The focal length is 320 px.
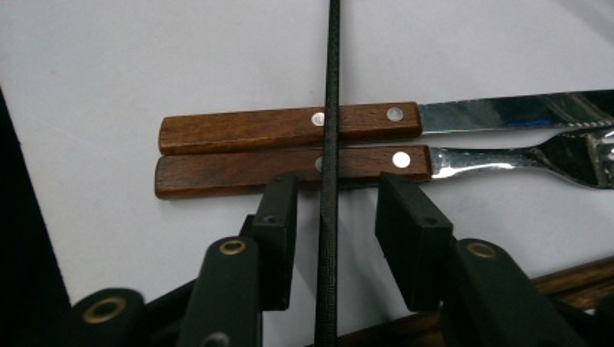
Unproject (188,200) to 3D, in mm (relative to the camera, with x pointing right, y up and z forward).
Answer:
(-44, -10, 117)

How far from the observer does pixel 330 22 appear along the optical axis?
0.140m

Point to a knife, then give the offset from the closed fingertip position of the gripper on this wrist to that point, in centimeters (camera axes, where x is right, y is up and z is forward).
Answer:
(290, 129), offset (-1.5, 2.2, 0.1)

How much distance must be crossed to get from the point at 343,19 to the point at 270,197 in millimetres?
102

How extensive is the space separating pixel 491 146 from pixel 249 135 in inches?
3.50

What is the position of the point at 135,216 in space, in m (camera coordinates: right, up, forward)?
(-0.063, -0.016, 0.116)

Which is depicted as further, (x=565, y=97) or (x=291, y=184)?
(x=565, y=97)

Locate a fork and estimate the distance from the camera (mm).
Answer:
[290, 168], 108 mm

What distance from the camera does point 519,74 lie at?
12.6 cm

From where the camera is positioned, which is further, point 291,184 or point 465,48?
point 465,48

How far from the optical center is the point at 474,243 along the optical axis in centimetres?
6.5

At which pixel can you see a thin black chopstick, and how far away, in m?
[332,109], 0.115 m

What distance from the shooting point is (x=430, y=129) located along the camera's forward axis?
11.5 cm

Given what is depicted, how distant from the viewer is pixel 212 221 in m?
0.113

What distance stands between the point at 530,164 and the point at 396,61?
6.4cm

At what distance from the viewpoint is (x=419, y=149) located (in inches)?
4.24

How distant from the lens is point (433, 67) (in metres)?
0.130

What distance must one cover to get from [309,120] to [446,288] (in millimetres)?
71

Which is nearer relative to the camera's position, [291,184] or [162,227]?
[291,184]

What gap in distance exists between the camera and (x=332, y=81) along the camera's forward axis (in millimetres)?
124
